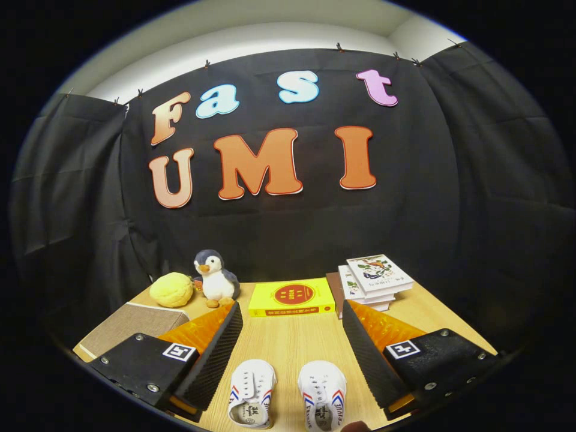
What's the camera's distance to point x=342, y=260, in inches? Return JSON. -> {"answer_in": 32.2}
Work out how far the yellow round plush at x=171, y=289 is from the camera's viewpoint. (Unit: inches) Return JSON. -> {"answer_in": 21.5}
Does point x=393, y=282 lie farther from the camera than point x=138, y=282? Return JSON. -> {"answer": false}
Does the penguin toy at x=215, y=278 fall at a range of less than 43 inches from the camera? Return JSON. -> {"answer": true}
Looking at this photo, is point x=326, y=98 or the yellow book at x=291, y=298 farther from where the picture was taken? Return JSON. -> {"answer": "point x=326, y=98"}
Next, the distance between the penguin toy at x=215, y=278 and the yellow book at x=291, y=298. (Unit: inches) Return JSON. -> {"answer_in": 10.2}
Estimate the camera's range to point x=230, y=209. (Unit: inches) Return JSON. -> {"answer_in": 32.7}
